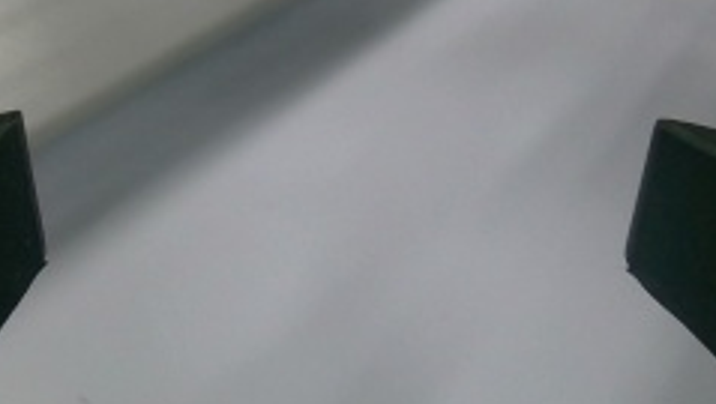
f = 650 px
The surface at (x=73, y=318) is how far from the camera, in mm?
197mm.

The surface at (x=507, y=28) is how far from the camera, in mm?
314mm.

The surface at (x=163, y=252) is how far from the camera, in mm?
215mm.

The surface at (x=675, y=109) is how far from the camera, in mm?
288mm.

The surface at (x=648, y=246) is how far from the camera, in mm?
96mm.

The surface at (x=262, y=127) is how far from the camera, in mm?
258mm.

